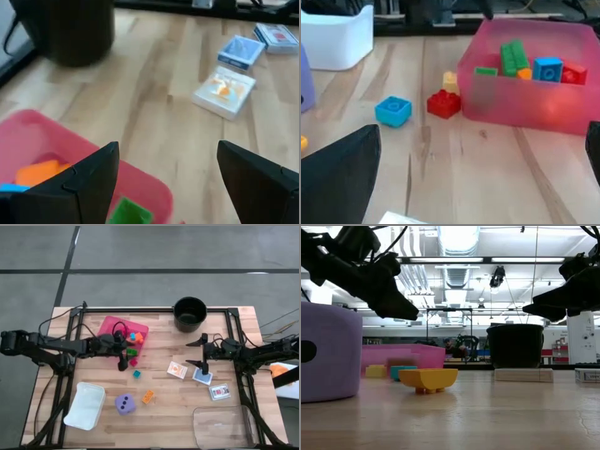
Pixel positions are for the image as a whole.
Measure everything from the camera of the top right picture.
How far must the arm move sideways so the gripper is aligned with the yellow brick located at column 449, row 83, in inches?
left by 1.2in
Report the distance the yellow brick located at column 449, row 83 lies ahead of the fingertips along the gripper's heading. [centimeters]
approximately 30.9cm
